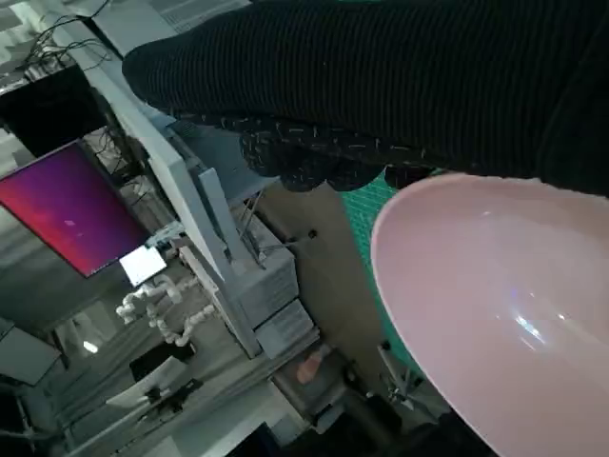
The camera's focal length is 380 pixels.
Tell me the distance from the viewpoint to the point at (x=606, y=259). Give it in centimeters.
16.7 cm.
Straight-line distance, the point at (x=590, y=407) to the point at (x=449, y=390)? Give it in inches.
2.6 in.
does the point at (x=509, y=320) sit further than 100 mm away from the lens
Yes.
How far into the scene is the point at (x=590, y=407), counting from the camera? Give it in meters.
0.189 m.
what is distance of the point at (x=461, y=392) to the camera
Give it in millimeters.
223 mm.
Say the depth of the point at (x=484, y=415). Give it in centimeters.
21.5 cm.
